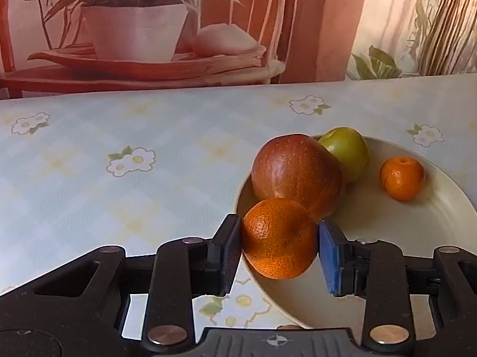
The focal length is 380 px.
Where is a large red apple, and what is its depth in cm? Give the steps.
Pixel: (296, 174)
Opposite edges: (255, 157), (344, 190)
Size in pixels = √((344 - 255)² + (190 - 157)²) = 95 px
True size ≈ 6.8 cm
Depth = focal length · true size / size in pixels = 380 · 6.8 / 95 = 27.2 cm
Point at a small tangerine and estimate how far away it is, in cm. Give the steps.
Pixel: (403, 178)
Opposite edges: (402, 156), (402, 202)
Size in pixels = 202 - 156 = 46 px
True size ≈ 3.9 cm
Depth = focal length · true size / size in pixels = 380 · 3.9 / 46 = 32.2 cm
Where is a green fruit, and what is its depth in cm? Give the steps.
Pixel: (345, 147)
Opposite edges: (333, 129), (363, 173)
Size in pixels = √((363 - 333)² + (173 - 129)²) = 53 px
True size ≈ 4.4 cm
Depth = focal length · true size / size in pixels = 380 · 4.4 / 53 = 31.5 cm
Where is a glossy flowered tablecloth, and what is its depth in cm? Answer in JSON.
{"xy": [59, 177], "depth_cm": 29.1}
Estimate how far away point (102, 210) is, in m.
0.272
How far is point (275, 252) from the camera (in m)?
0.138
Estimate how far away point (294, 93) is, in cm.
43.8
